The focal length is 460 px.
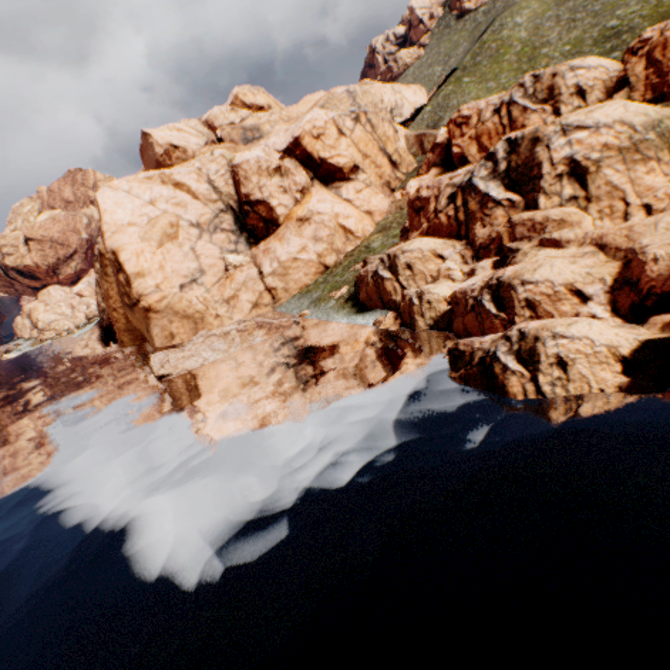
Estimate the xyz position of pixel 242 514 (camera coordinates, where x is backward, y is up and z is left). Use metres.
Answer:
(-14.92, -6.10, 3.17)

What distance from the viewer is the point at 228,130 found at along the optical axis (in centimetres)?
6687

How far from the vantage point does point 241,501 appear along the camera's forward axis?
618 inches

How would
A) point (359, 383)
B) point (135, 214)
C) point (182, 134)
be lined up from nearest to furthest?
1. point (359, 383)
2. point (135, 214)
3. point (182, 134)

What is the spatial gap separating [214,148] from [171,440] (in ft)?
179

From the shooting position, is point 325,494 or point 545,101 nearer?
point 325,494

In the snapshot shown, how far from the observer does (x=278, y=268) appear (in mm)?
51500

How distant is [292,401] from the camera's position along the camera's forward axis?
23.3 m

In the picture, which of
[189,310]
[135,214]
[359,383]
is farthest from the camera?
[135,214]

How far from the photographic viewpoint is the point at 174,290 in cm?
5291

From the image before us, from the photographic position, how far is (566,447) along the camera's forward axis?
45.8 ft

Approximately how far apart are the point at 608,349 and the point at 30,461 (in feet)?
98.6

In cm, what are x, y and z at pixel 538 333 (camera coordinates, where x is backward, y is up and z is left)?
(-1794, 1, -759)

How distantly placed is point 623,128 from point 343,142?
39508mm

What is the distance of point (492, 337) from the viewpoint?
20.3 meters

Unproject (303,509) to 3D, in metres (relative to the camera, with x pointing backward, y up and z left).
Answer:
(-14.30, -5.64, 1.04)

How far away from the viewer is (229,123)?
7741 cm

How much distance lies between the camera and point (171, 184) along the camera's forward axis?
5849cm

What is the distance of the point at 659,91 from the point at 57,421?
5629 centimetres

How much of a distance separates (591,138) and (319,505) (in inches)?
1002

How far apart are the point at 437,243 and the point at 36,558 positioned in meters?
28.6

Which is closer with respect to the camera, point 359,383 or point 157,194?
point 359,383

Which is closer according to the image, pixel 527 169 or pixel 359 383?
pixel 359 383
